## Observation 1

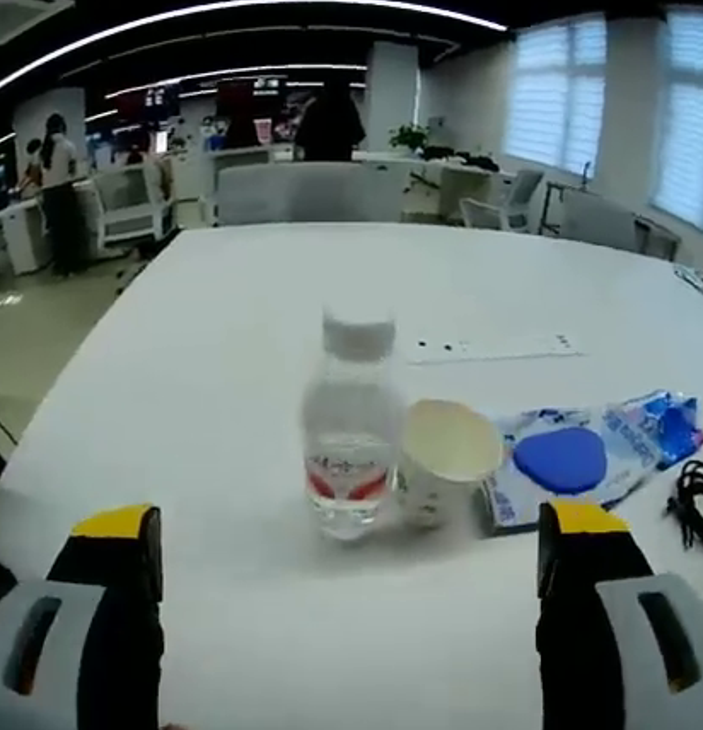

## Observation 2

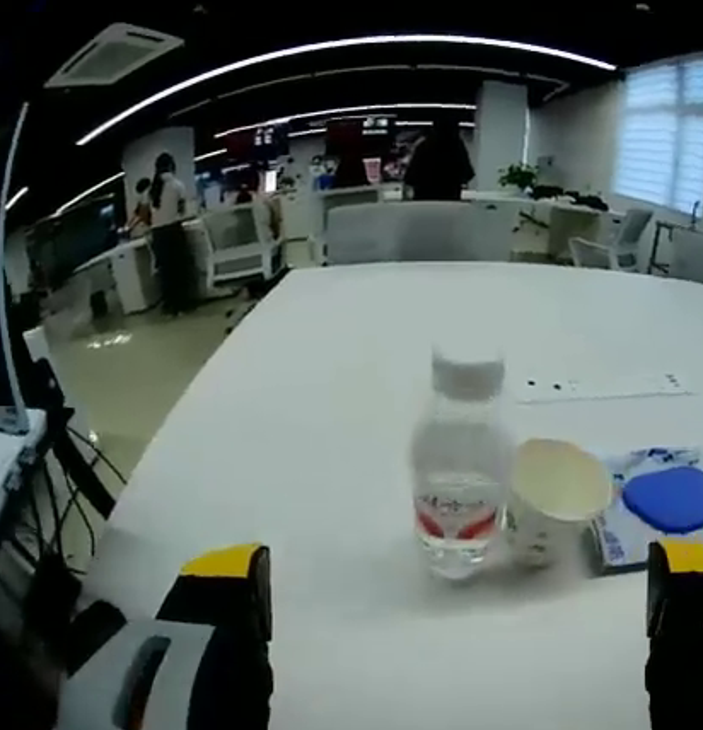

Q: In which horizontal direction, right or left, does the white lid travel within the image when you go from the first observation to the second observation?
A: right
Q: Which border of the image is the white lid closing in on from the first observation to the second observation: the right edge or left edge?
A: right edge
